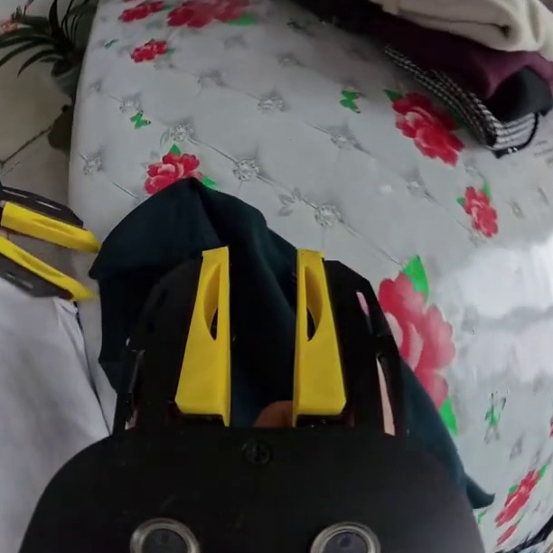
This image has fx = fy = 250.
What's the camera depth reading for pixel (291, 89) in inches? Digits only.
11.6
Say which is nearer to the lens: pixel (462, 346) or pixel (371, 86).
pixel (462, 346)
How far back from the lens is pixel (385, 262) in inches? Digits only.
9.9
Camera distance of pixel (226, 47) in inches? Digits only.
12.0
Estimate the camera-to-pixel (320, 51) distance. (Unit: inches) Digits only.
12.4
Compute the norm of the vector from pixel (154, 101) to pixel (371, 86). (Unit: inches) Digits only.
12.9
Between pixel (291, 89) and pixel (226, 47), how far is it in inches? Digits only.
6.0
